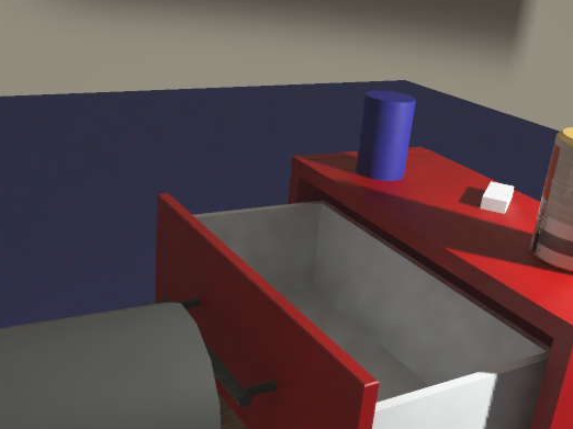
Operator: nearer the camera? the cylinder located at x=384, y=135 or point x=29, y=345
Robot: Point x=29, y=345
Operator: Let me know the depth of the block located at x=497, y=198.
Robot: Approx. 74 cm
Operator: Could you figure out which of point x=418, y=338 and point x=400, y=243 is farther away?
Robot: Point x=400, y=243
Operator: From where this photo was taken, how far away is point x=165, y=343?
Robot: Approx. 36 cm
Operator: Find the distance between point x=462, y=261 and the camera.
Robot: Approx. 63 cm
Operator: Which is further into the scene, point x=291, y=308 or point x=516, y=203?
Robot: Point x=516, y=203
